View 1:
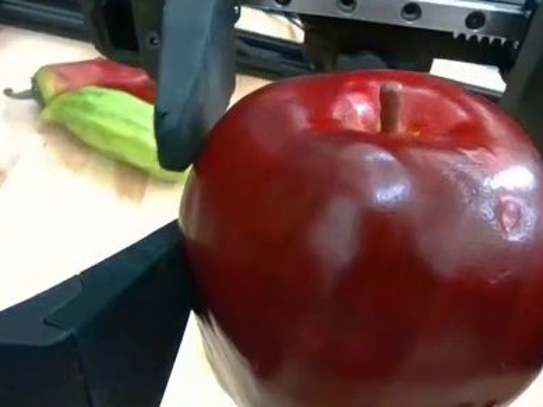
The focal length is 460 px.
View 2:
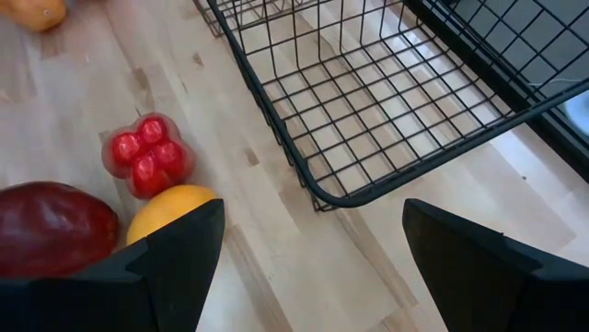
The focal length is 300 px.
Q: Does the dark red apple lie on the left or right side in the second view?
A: left
